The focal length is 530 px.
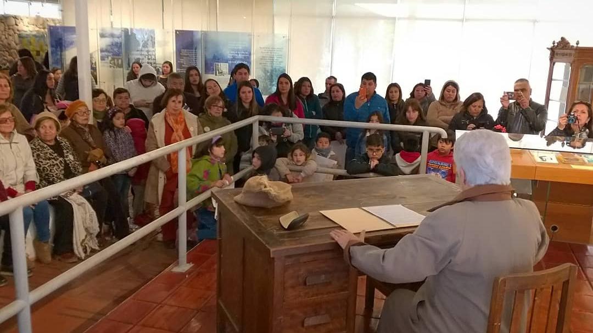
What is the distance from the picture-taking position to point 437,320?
1819 mm

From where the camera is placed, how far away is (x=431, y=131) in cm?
397

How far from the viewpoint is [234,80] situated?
18.4ft

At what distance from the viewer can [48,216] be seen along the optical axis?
120 inches

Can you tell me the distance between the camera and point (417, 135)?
450cm

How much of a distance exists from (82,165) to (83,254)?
2.53 feet

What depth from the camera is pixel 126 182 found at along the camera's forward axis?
399 centimetres

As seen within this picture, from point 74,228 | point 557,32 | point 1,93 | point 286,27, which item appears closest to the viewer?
point 74,228

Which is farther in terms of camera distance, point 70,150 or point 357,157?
point 357,157

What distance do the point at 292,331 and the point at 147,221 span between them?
223 cm

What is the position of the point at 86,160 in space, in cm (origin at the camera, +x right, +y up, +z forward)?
(-149, 4, 374)

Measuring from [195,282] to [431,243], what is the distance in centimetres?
188

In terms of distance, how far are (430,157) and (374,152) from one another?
44cm

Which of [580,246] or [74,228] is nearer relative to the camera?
[74,228]

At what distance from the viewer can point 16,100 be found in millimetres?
5062

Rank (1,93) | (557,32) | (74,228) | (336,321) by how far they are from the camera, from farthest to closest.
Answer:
(557,32), (1,93), (74,228), (336,321)

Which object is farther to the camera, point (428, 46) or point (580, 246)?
point (428, 46)

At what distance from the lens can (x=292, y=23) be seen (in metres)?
8.70

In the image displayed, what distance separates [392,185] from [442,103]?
2.79 metres

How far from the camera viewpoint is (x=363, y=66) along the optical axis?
27.8 ft

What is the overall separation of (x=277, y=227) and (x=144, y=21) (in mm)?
5970

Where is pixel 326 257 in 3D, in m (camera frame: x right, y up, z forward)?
(0.12, -0.35, 2.03)

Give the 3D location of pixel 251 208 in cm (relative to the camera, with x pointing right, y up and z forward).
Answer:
(-20, -19, 234)
